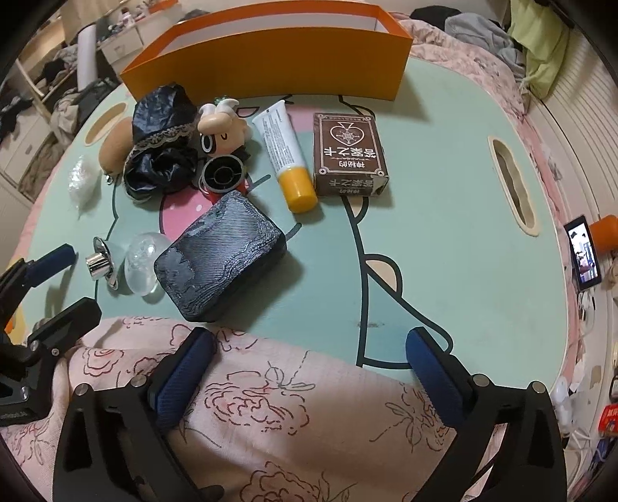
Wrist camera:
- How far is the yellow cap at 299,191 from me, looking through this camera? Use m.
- 0.12 m
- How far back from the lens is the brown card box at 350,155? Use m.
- 0.12 m
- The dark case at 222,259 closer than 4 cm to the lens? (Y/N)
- N
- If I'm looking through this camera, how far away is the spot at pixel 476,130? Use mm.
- 157 mm
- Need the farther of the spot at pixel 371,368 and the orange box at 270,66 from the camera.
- the orange box at 270,66
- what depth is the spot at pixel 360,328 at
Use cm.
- 11 cm
